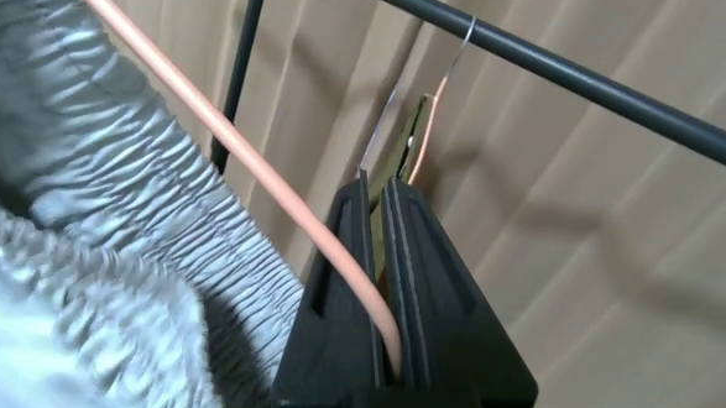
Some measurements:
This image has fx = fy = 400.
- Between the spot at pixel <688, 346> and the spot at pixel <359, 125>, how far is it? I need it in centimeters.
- around 59.6 cm
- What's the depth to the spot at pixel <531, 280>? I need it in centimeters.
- around 67.3 cm
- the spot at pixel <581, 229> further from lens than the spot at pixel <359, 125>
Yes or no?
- no
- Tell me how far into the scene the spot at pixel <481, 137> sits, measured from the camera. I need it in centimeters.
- around 62.1 cm
